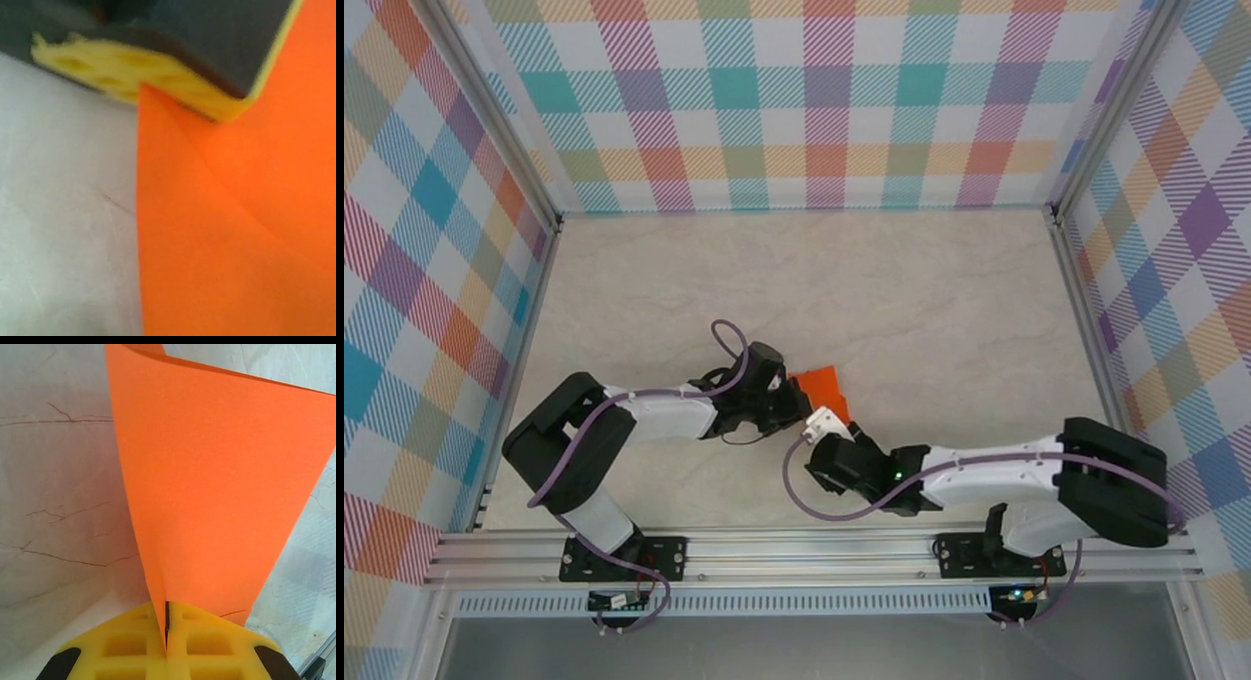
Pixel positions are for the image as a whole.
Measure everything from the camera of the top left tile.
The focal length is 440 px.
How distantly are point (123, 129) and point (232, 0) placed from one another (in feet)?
0.250

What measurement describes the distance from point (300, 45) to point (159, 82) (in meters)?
0.075

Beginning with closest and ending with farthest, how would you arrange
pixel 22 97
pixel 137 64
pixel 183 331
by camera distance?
pixel 137 64
pixel 183 331
pixel 22 97

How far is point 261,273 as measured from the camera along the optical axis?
136 millimetres

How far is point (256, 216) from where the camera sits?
0.141m

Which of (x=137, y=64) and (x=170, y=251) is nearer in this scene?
(x=137, y=64)

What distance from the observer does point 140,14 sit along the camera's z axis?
69mm

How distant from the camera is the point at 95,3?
6.7 centimetres

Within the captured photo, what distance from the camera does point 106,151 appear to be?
5.86 inches

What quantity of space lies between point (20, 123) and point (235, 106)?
7.5cm

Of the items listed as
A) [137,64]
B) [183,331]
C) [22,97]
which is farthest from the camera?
[22,97]

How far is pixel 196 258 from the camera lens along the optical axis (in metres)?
0.131

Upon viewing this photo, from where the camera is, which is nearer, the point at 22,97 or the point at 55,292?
the point at 55,292

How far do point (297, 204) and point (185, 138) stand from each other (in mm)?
43

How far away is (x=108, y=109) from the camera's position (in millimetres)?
154

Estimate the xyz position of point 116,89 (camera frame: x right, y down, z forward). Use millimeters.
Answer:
(-14, -21, 118)

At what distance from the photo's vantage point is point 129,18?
70 millimetres

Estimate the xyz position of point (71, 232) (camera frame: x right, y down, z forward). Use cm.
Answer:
(-3.1, 2.0, 13.6)

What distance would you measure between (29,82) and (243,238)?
0.292 feet

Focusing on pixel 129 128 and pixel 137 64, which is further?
pixel 129 128

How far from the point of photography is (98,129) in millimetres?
151

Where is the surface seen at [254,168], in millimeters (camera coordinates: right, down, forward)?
(28, 0, 145)
